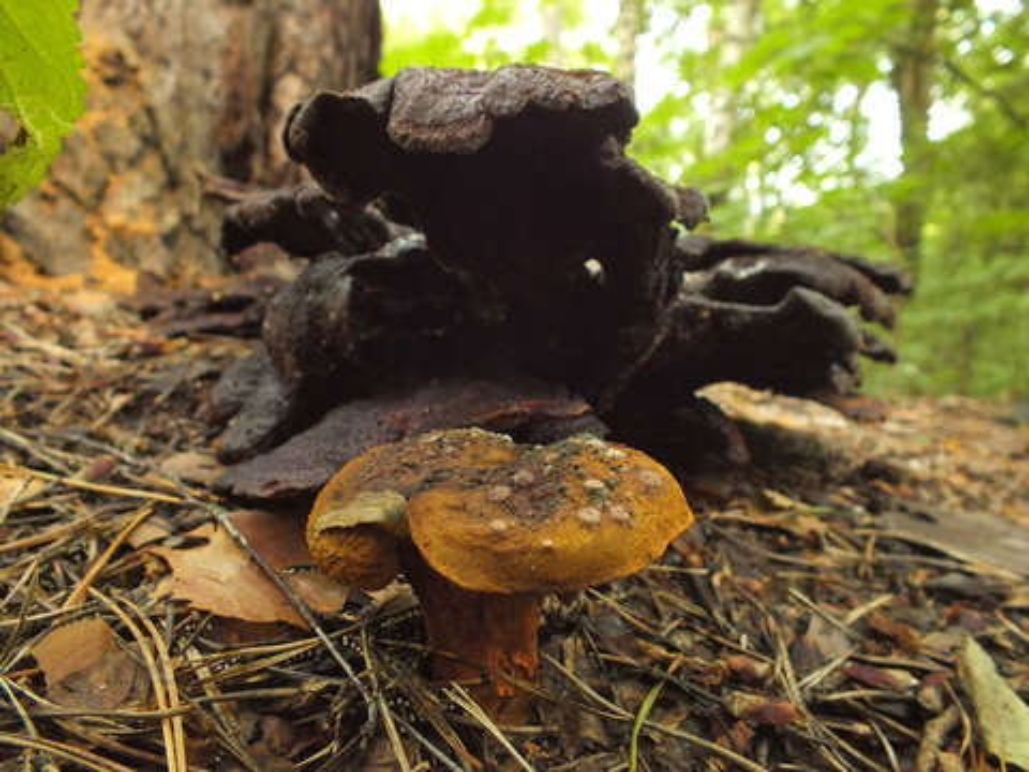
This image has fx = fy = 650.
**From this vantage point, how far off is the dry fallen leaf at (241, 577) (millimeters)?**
Roughly 146 mm from the viewpoint.

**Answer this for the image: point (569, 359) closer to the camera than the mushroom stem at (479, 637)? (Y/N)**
N

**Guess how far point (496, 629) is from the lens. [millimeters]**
Point (496, 629) sits about 129 mm away.

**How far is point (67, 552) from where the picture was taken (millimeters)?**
Roughly 157 mm.

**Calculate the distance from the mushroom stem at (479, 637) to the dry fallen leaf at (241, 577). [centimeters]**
approx 5.8 cm

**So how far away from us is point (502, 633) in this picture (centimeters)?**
The camera is 13.0 cm from point (502, 633).

